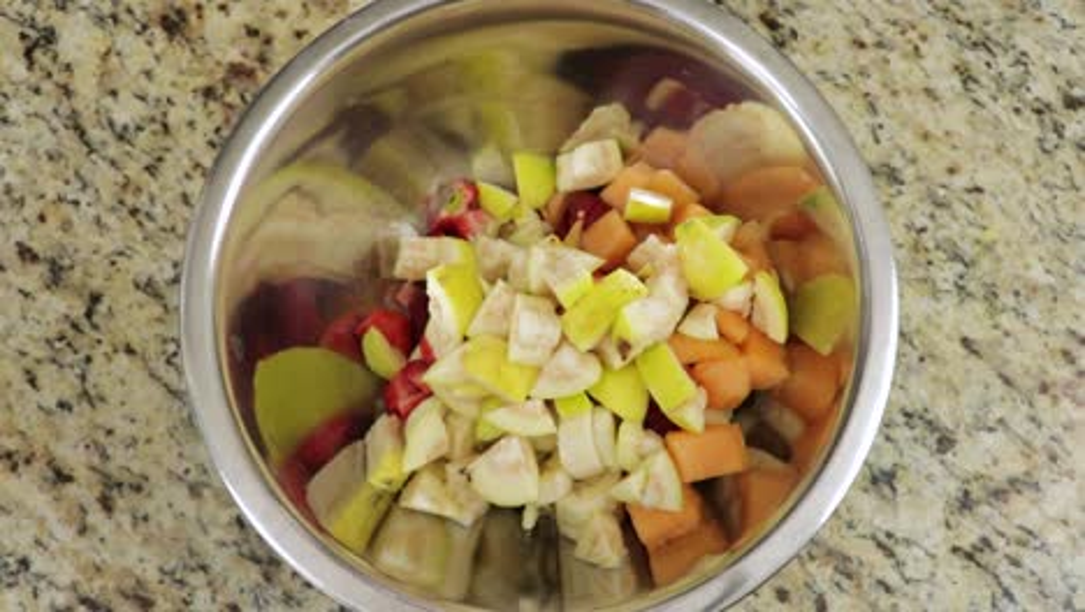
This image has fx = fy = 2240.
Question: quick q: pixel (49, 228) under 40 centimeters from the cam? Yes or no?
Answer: No.

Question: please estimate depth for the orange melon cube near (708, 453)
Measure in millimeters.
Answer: 811 millimeters.

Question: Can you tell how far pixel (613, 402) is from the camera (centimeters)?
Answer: 81.4 centimeters.

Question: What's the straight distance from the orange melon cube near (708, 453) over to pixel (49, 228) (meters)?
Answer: 0.283 meters.

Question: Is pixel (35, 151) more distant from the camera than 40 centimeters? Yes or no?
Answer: Yes.

